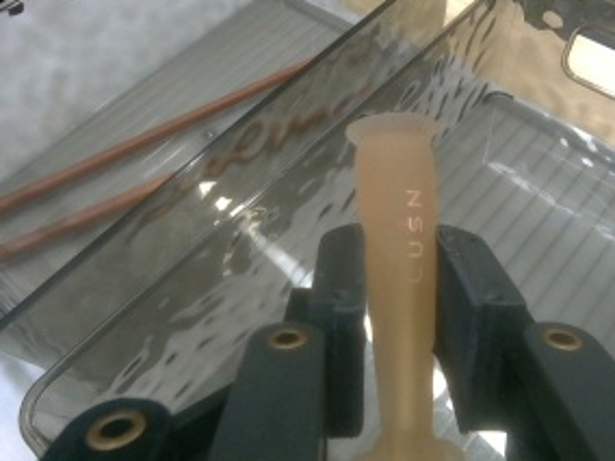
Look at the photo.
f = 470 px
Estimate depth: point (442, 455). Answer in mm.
About 77 millimeters

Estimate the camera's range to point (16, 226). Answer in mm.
About 266 millimeters

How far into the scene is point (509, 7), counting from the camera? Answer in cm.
About 22.7 centimeters

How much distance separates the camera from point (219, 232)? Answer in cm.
About 15.9 centimeters

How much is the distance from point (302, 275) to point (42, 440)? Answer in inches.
About 4.7 inches

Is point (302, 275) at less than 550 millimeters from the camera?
Yes

